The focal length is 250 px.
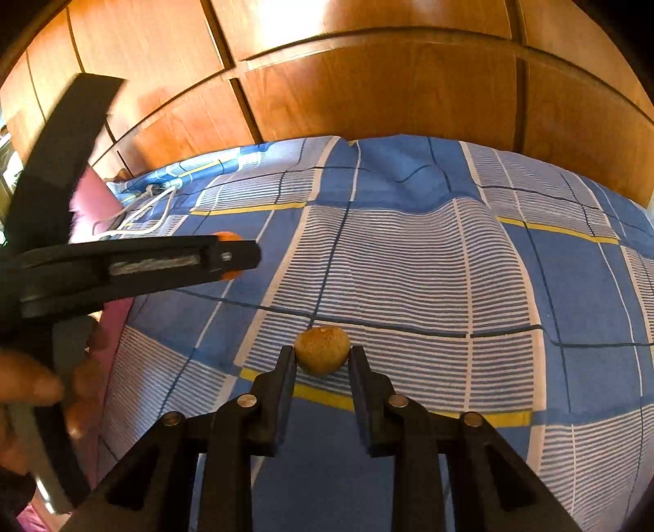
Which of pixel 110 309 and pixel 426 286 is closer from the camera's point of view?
pixel 426 286

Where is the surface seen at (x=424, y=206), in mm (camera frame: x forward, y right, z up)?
(187, 85, 65)

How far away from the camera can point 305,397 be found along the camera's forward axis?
0.405 feet

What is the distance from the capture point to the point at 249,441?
6.1 centimetres

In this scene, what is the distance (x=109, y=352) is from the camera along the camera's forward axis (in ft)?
0.53

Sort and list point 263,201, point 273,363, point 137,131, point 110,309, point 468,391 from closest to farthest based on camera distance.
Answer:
point 468,391
point 273,363
point 110,309
point 263,201
point 137,131

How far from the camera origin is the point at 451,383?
0.356ft

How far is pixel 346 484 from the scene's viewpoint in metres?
0.09

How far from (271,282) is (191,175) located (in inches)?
14.37

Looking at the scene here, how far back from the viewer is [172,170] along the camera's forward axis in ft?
1.29

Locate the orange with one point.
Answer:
[228, 236]

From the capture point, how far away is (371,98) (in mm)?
251

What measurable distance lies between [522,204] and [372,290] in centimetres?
17.0

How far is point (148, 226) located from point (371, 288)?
337mm

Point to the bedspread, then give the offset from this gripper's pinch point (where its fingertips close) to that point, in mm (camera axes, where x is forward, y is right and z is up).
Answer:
[408, 266], offset (29, 57, 49)

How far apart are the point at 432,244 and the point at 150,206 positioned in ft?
1.52

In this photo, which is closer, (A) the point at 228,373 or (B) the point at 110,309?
(A) the point at 228,373

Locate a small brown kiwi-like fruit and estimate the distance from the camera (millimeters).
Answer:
[322, 351], 109 millimeters

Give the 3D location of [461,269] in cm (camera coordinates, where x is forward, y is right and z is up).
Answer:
(14.3, 9.0, 1.1)

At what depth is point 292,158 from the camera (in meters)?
0.28
